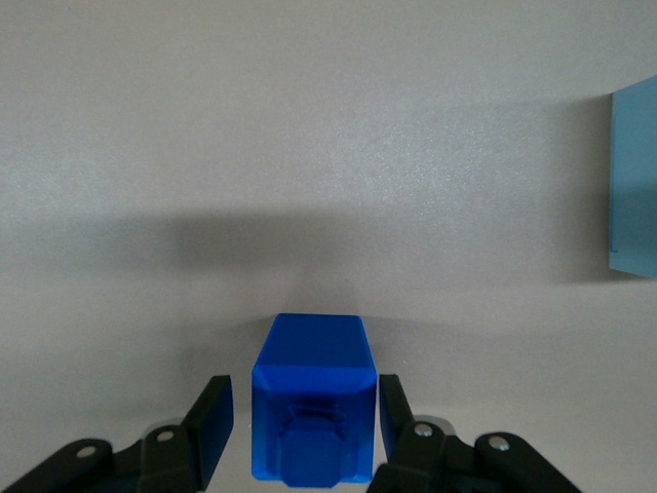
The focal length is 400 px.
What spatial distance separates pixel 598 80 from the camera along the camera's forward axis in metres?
0.195

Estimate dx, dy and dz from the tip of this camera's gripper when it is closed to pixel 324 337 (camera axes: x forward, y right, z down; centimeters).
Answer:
(1.6, 0.6, -1.4)

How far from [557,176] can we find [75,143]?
24.4 centimetres

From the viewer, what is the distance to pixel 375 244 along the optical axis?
0.202 metres

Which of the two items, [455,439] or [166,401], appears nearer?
[455,439]

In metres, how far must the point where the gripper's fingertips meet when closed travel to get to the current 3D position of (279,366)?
0.019

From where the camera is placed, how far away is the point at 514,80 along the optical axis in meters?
0.195

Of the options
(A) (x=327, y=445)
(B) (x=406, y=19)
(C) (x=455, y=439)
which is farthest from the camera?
(B) (x=406, y=19)

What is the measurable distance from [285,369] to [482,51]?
0.576 ft

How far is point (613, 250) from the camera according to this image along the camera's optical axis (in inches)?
7.75

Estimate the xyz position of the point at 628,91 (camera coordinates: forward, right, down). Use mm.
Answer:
(183, 138, -72)

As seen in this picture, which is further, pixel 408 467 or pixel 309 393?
pixel 309 393

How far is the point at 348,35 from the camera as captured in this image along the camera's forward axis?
19.3cm

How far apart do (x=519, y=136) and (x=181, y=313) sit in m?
0.195

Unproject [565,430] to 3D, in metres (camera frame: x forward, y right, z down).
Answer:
(0.211, 0.125, 0.099)

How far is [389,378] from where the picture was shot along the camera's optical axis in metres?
0.139

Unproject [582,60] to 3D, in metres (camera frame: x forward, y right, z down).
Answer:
(0.194, 0.124, -0.093)

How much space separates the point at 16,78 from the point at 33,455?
0.196m

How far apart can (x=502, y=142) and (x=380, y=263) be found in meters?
0.086

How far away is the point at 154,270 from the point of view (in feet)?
0.665

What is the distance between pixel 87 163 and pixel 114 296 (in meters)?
0.069

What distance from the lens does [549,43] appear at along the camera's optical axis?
19.4cm

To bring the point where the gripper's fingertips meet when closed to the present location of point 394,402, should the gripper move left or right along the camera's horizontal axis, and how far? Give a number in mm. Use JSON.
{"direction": "right", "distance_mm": 29}

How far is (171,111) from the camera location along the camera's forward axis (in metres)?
0.196

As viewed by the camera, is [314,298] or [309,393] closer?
[309,393]

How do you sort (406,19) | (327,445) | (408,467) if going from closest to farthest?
(408,467)
(327,445)
(406,19)

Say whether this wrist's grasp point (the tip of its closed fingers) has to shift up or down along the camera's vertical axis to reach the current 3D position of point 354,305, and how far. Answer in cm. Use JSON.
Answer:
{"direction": "up", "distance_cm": 2.3}
